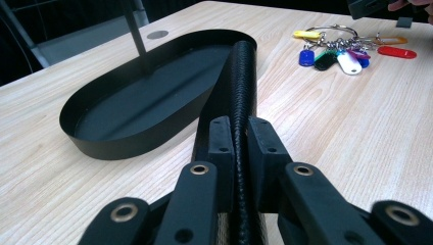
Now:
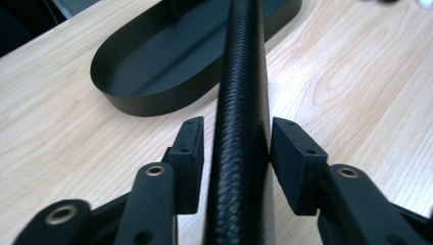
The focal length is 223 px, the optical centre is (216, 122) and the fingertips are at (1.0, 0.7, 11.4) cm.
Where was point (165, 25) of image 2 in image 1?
[138, 78]
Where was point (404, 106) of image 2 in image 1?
[335, 151]
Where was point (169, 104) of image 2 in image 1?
[134, 148]
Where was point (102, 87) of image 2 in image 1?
[70, 131]
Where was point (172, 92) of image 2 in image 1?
[137, 137]
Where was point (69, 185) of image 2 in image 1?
[17, 232]
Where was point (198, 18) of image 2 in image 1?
[169, 74]
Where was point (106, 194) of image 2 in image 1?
[58, 240]
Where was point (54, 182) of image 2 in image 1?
[1, 230]
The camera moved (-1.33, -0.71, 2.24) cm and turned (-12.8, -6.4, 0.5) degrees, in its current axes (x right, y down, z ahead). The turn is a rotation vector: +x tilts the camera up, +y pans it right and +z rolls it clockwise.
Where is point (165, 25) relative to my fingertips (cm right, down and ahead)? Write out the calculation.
Same point in image 1: (138, 78)
Lens distortion: small
With the camera's turn undone = (138, 78) rotated by (12.8, 6.4, -0.5) degrees = (160, 26)
Parallax in x = 160 - 165 = -5 px, too small to triangulate
Estimated depth ≈ 31.8 cm
Right of the camera ≈ -7.3 cm
Down from the camera ≈ -14.1 cm
From the fingertips = (right, down, depth) - fingertips = (-7.3, -14.1, 31.8) - (1.0, 0.7, 11.4) = (-8.3, -14.8, 20.4) cm
Is that point where the fingertips would close? no
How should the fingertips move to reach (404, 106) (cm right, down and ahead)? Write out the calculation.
Same point in image 1: (335, 151)
Lens distortion: small
With the camera's turn undone = (335, 151) rotated by (12.8, 6.4, -0.5) degrees = (369, 100)
Parallax in x = 369 - 404 = -35 px
Pixels from centre = 369 - 216 = 153 px
Depth = (focal length × move right - pixels from centre × move ahead) / parallax = (223 × (-1.33) - 153 × 2.24) / (-35) = (-296.59 - 342.72) / (-35) = -639.31 / (-35) = 18.3 cm
Right of the camera ≈ 15.7 cm
Down from the camera ≈ -1.3 cm
From the fingertips = (right, down, depth) - fingertips = (15.7, -1.3, 18.3) - (1.0, 0.7, 11.4) = (14.7, -2.0, 6.9) cm
Is that point where the fingertips would close? no
